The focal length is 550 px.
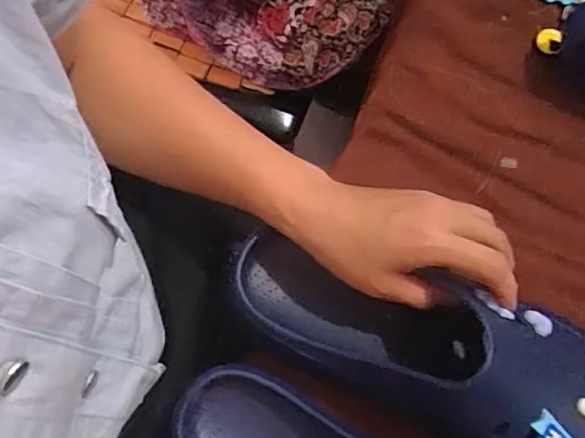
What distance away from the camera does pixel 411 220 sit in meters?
0.334

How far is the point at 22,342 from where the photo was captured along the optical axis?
0.227m

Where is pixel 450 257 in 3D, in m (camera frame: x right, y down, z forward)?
(0.093, 0.023, 0.328)

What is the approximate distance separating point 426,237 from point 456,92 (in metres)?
0.189

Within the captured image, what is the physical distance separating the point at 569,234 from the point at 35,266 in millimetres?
386

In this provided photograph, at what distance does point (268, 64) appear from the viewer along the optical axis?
2.024ft

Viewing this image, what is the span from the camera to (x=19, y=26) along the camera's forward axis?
0.768ft

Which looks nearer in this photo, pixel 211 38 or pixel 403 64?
pixel 403 64

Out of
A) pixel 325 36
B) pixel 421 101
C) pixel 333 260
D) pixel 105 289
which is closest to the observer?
pixel 105 289

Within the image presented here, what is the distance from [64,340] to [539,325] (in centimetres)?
28.8

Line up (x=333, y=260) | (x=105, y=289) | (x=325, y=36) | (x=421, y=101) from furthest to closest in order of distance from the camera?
(x=325, y=36) → (x=421, y=101) → (x=333, y=260) → (x=105, y=289)

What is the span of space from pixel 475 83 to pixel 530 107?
5.2 centimetres

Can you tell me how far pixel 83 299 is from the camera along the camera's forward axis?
263 millimetres

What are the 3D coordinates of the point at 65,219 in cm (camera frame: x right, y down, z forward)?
(-10.0, 0.0, 24.3)

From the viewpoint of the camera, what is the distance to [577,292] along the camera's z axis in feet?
1.401

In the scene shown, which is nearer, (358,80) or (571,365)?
(571,365)

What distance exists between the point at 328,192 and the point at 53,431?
0.670 feet

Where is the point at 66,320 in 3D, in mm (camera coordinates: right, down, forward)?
(-102, 46, 250)

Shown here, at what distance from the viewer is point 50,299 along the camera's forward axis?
237mm

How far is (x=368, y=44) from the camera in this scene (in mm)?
606

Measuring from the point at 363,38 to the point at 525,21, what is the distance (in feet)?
0.560

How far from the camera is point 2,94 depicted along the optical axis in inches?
8.61

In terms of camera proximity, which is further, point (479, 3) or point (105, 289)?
point (479, 3)
